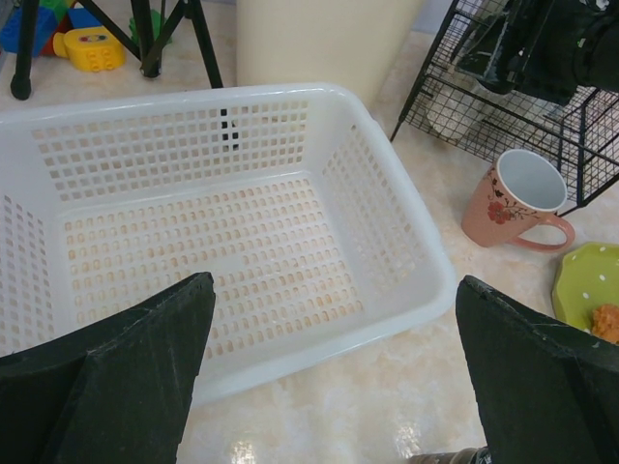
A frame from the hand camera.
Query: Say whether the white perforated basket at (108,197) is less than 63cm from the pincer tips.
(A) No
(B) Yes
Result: B
